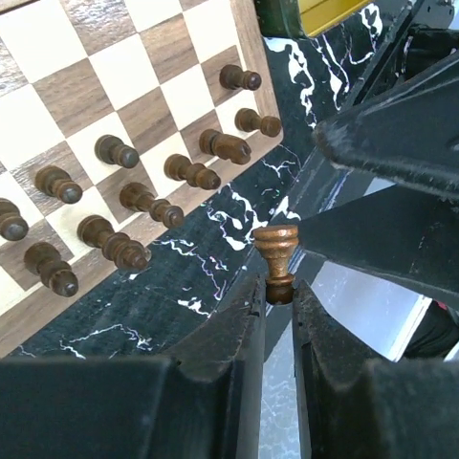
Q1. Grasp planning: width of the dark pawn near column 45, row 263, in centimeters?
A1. 1.4 cm

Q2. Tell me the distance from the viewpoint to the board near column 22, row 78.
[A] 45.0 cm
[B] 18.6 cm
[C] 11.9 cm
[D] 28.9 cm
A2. B

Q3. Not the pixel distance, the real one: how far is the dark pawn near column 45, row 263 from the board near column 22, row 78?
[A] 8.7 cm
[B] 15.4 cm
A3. A

